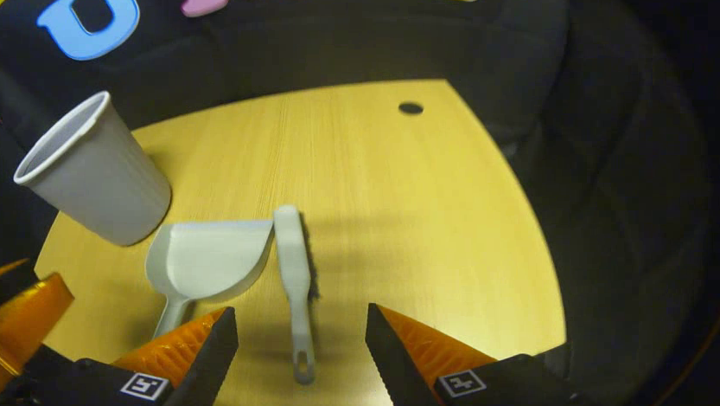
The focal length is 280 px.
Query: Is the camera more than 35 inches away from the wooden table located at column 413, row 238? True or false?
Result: False
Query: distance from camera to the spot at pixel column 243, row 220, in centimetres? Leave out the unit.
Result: 40.1
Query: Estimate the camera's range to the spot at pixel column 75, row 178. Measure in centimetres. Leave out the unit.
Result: 23.0
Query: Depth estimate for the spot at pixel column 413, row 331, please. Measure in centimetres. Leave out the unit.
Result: 12.6
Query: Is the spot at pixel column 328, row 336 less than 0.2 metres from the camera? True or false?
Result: False
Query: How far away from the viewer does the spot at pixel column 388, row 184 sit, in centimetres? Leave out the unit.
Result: 44.0
